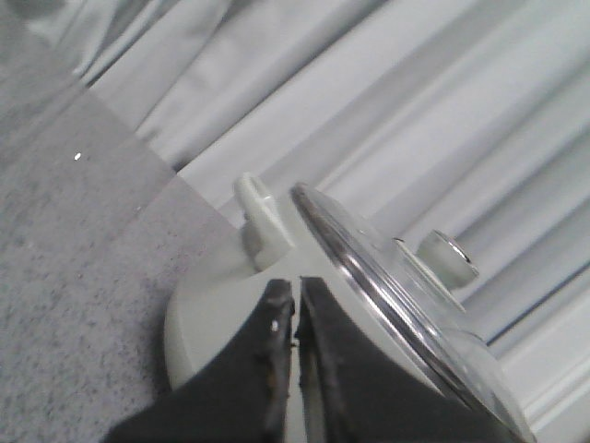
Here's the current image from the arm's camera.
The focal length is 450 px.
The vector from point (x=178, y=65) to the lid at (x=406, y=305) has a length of 49.4 cm.
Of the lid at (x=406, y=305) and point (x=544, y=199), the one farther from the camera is point (x=544, y=199).
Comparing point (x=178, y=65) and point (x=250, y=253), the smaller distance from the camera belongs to point (x=250, y=253).
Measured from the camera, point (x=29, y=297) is 25.4 cm away.
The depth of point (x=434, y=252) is 34.2 cm.
